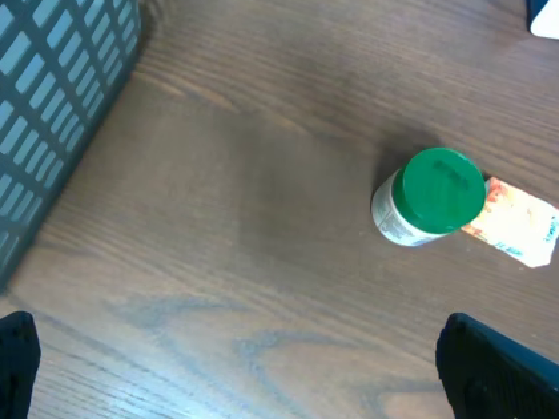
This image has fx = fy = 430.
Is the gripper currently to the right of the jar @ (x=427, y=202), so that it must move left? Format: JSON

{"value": false}

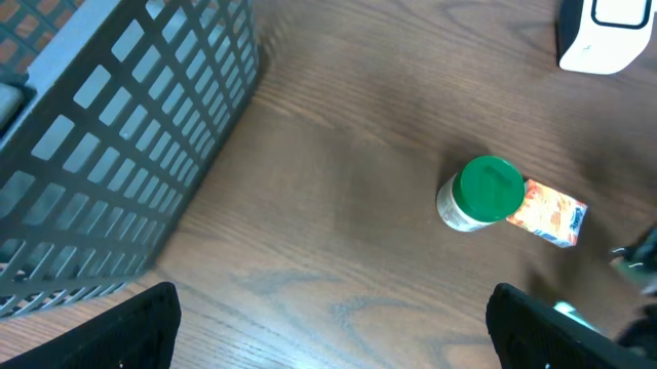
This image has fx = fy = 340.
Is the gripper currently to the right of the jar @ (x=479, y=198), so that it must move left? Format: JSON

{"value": false}

